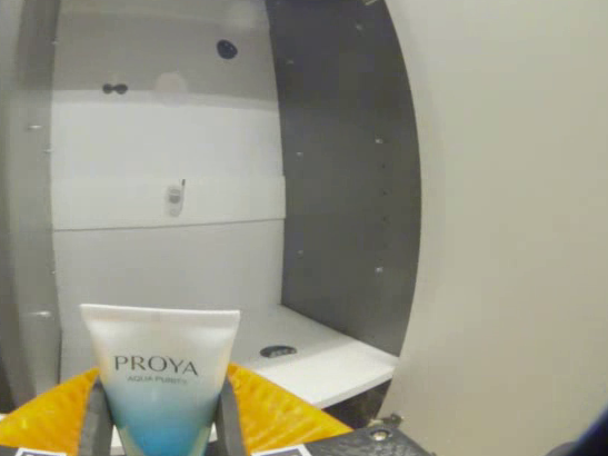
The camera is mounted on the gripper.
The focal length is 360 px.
the spot at pixel (x=239, y=259) observed depth (mm) ... 566
Euclidean distance the white shelf seen at (x=328, y=360) to the spot at pixel (x=458, y=254) (mm) ... 212
3D distance between the spot at pixel (x=200, y=158) and the spot at pixel (x=199, y=424) (mm) ... 463
closer to viewer the spot at pixel (x=298, y=214) vs the white shelf seen at (x=328, y=360) ... white shelf seen at (x=328, y=360)
